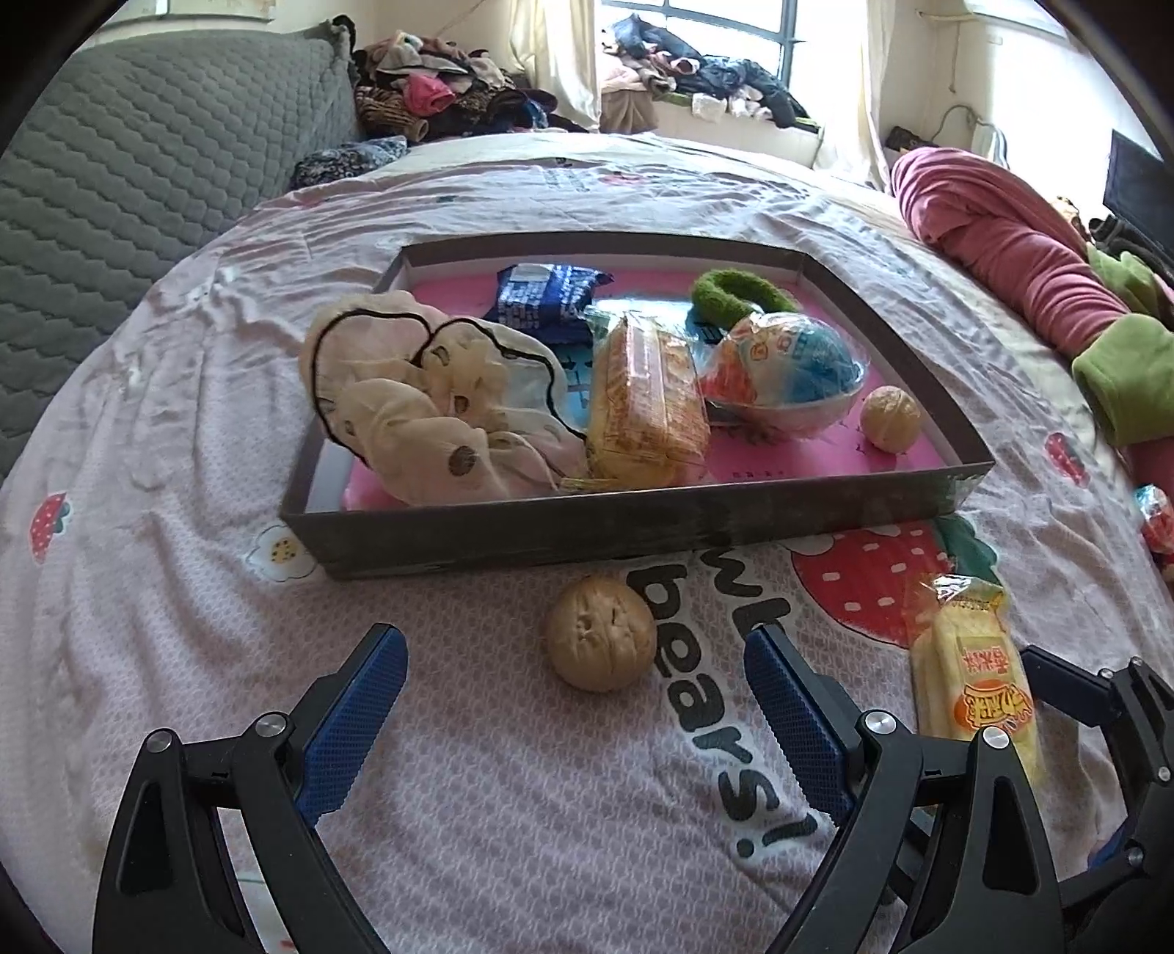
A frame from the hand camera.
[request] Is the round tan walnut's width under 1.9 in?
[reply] yep
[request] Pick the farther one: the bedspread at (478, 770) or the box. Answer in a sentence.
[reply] It's the box.
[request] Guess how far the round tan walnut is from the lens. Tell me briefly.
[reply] 4.7 in or so.
